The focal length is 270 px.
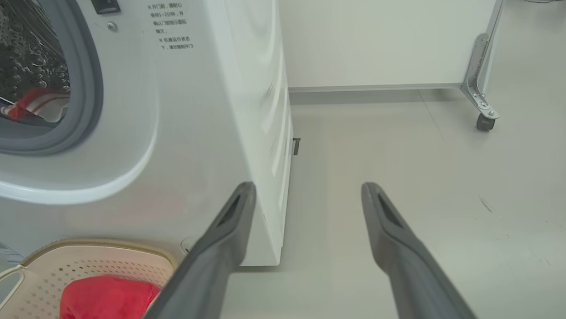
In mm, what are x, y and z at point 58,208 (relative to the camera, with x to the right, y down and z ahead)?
(-327, 71, 401)

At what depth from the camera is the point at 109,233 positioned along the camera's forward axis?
438 millimetres

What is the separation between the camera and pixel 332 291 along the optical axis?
466 mm

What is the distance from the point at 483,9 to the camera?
0.679 metres

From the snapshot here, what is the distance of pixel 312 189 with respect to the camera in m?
0.656

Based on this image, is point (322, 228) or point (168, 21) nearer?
point (168, 21)

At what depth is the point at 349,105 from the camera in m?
0.924

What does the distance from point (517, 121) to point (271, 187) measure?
0.809m

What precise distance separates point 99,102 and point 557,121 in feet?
3.646

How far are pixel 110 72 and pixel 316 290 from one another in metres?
0.436

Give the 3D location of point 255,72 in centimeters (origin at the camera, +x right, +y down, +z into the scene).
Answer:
(-3.5, -11.4, 36.3)

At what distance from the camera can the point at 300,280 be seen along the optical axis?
48.8 centimetres

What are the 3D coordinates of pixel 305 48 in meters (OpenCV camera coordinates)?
(0.068, -0.330, 0.818)

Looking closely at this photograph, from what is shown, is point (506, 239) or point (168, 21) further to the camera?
point (506, 239)

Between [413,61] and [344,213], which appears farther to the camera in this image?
[413,61]

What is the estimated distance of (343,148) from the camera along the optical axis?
759 millimetres

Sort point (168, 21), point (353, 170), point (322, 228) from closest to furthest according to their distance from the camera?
point (168, 21) < point (322, 228) < point (353, 170)

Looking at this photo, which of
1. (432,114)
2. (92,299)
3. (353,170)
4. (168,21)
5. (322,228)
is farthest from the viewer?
(432,114)

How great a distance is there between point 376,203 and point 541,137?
928 millimetres

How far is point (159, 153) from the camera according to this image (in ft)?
1.041

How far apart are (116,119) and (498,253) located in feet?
2.149

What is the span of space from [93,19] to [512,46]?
1594mm

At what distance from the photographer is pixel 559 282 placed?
0.424 metres
